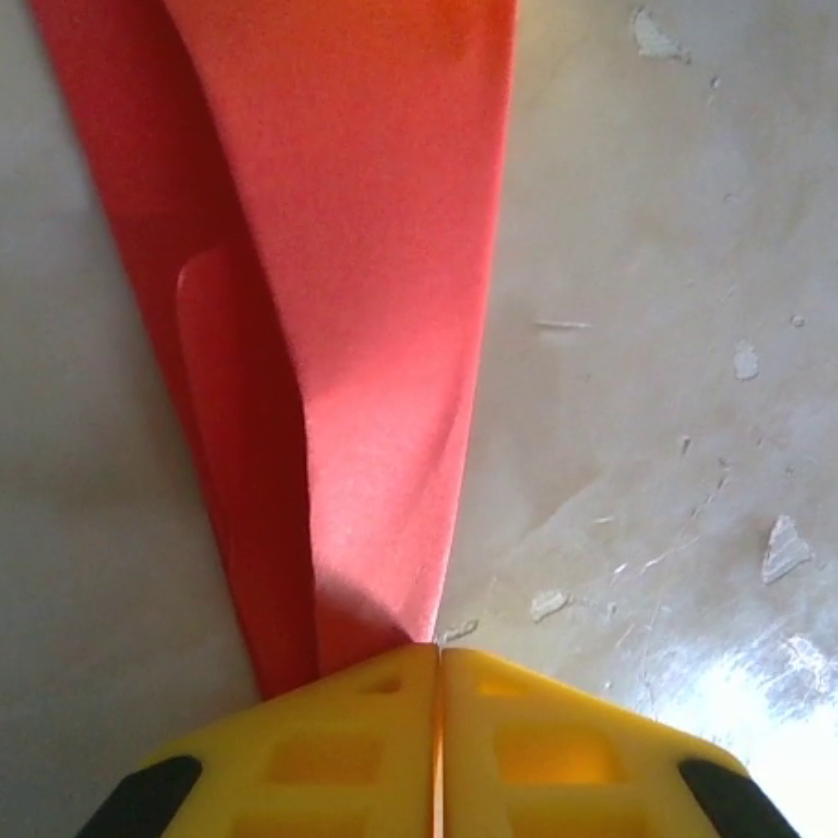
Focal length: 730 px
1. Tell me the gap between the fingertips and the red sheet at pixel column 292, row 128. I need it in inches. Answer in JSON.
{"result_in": 2.7}
